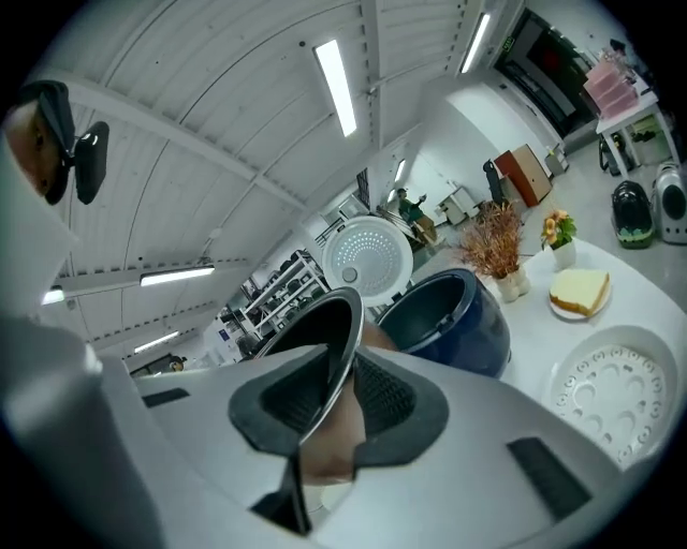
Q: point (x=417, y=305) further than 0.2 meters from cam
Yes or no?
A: Yes
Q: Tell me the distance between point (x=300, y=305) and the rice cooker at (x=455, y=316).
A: 3.20 meters
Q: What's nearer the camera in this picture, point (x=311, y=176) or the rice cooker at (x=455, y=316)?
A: The rice cooker at (x=455, y=316)
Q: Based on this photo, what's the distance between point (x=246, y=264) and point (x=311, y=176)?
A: 2.47 meters
